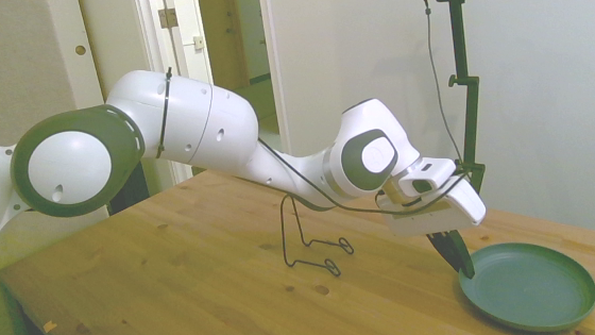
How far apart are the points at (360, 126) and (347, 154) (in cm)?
6.7
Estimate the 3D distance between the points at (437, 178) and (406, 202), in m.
0.088
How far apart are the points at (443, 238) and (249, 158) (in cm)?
37.5
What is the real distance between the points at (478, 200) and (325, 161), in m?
0.240
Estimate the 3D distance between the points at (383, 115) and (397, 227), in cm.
22.3
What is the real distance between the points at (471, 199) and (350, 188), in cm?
18.5
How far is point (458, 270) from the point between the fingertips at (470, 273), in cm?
2.0
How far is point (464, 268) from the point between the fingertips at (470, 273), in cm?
2.3
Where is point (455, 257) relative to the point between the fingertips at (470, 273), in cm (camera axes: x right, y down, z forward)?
-2.8, -3.0, -0.8
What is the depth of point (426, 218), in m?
0.702
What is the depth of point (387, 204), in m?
0.760
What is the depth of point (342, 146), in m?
0.628
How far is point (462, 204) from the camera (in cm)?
62.7
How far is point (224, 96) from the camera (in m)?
0.520
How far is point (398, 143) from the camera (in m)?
0.683
